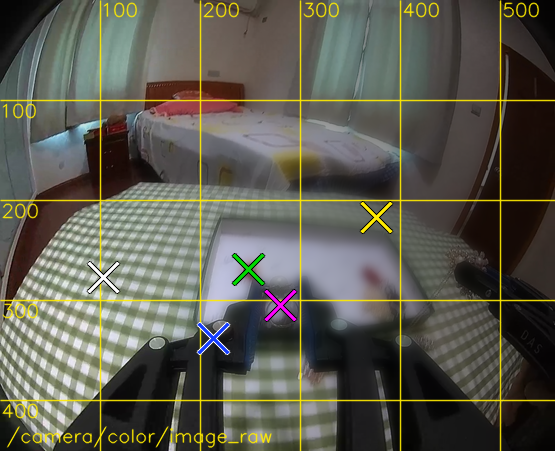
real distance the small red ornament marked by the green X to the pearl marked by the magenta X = 2.8in
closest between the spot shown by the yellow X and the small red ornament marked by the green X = The small red ornament marked by the green X
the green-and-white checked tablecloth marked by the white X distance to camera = 9.4in
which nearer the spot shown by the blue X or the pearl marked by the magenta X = The spot shown by the blue X
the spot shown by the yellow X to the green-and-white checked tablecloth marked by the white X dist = 26.2in
